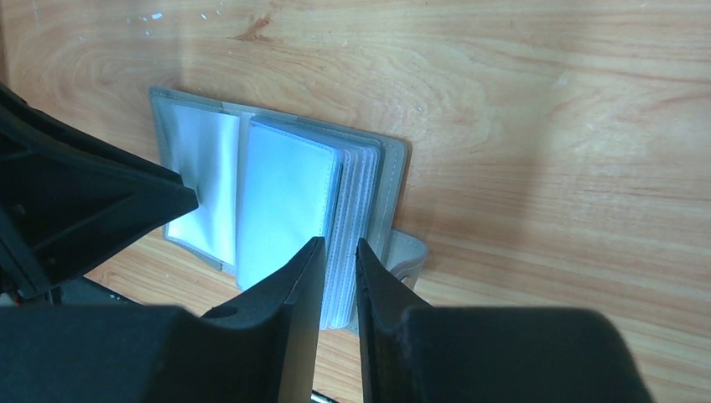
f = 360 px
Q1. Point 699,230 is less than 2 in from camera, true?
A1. No

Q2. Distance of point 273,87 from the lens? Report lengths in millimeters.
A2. Depth: 182 mm.

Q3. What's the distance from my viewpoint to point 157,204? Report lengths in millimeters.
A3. I'd say 192 mm.

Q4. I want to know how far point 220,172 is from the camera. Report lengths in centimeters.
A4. 20.0 cm.

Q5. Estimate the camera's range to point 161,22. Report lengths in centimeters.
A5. 20.6 cm from the camera.

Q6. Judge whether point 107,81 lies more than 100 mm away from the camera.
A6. Yes

